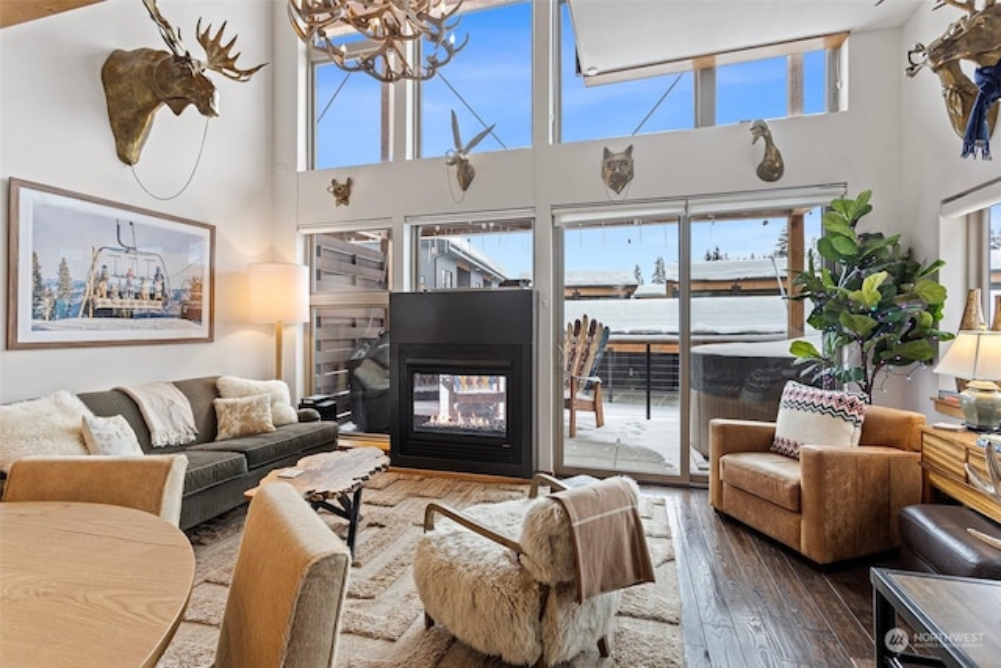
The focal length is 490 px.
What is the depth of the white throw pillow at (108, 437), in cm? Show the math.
Edges: (82, 435), (137, 436)
Physical span ≈ 30.4 cm
Apparent span = sqrt((137 - 82)^2 + (436 - 435)^2) = 55 px
Distance from the camera = focal length * physical span / apparent span = 490 * 30.4 / 55 = 270.8 cm
